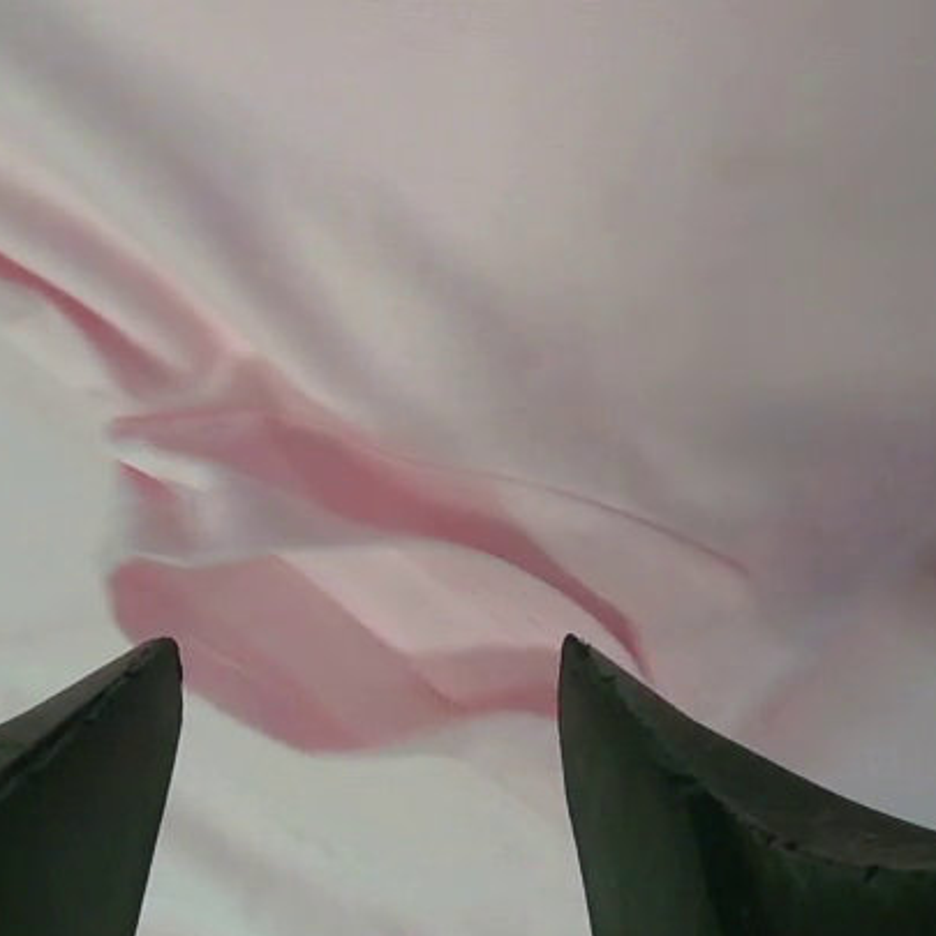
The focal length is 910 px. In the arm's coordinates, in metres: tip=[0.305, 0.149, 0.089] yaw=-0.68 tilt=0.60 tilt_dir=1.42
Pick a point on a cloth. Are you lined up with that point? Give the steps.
Cloth: pixel (361, 347)
Spot straight below the gripper: (484, 520)
Gap right in the image ≈ -0.030 m
Gap up in the image ≈ 0.039 m
Image right, in the arm's axes = (cos(yaw), sin(yaw)) = (cos(-0.68), sin(-0.68)) = (0.778, -0.629)
Image up, in the arm's axes = (-sin(yaw), cos(yaw)) = (0.629, 0.778)
Move = gap right × image right + gap up × image up = -0.030 × (0.778, -0.629) + 0.039 × (0.629, 0.778) = (0.001, 0.049) m
Goal = tip + move = (0.305, 0.149) + (0.001, 0.049) = (0.306, 0.198) m
Distance to move = √(0.001² + 0.049²) = 0.049 m
Lined up (within 0.02 m)? 0.049 ≥ 0.02, so no
